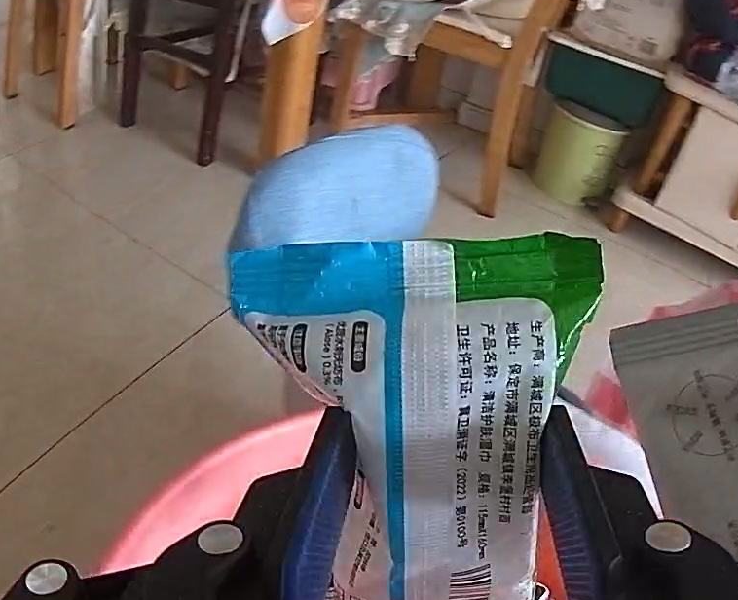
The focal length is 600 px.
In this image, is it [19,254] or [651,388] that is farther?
[19,254]

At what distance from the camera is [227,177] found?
1.321 metres

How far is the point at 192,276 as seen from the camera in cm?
106.3

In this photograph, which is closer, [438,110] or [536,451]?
[536,451]

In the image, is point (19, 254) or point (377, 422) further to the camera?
point (19, 254)

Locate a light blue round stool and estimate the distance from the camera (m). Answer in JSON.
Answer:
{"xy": [343, 195], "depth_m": 0.466}

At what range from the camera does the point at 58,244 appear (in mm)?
1066

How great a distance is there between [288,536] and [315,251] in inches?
2.16

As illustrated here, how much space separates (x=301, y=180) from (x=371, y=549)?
13.73 inches

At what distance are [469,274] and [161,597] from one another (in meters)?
0.077

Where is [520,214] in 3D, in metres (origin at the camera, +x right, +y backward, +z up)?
(0.370, -1.431, 0.209)

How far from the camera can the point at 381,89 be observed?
170.4 centimetres

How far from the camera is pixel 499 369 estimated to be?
10.5 cm

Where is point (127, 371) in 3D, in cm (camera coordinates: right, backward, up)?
(-37.7, -87.4, -11.2)

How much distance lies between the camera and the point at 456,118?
1803 mm

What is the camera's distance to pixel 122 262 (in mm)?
1061

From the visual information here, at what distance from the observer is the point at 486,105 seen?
1.731m

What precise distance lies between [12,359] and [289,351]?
0.928 m

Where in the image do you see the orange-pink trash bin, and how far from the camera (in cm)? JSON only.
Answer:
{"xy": [197, 497], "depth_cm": 18.8}
